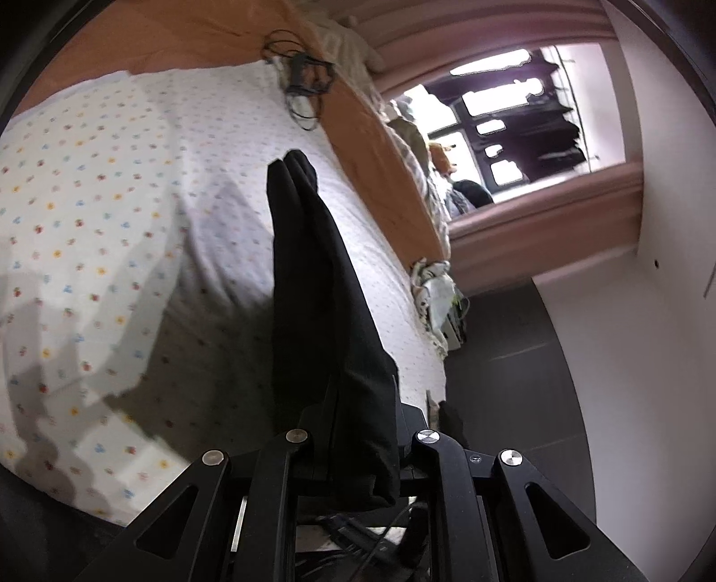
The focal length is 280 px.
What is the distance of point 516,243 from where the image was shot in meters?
1.731

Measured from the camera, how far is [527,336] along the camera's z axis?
69.29 inches

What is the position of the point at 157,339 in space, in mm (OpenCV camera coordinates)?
(-173, 24, 189)

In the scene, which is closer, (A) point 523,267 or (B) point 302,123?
(B) point 302,123

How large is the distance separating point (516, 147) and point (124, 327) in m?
2.338

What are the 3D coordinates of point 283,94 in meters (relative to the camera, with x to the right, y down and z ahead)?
(-0.193, -0.555, 0.519)

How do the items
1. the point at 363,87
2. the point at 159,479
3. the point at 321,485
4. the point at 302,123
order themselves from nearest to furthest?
the point at 321,485, the point at 159,479, the point at 302,123, the point at 363,87

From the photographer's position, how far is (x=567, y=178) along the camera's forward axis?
51.62 inches

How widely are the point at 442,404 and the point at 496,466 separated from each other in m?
0.730

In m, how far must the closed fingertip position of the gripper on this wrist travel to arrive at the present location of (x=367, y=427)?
0.047

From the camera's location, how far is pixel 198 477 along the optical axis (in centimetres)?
5.6

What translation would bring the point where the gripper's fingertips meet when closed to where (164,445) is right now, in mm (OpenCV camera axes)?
(-156, 72, 29)

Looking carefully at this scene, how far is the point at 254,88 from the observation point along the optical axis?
43.3 cm

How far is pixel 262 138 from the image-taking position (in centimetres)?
43.1

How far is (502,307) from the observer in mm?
2029

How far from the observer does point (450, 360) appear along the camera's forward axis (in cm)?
199.9

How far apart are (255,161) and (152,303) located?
323 millimetres

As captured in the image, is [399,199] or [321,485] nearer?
[321,485]

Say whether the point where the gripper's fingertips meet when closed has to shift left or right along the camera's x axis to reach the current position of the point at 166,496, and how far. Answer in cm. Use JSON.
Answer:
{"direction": "left", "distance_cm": 5.1}

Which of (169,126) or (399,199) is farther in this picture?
(399,199)

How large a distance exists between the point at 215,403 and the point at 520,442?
174.6cm

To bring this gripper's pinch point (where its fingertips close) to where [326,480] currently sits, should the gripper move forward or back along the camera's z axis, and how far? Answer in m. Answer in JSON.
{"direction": "back", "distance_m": 0.062}

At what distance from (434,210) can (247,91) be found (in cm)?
85.5

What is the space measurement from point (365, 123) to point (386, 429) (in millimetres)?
883

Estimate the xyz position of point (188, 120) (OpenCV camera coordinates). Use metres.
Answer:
(-0.244, -0.273, 0.264)

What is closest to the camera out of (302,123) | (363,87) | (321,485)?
(321,485)

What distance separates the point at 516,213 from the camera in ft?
4.999
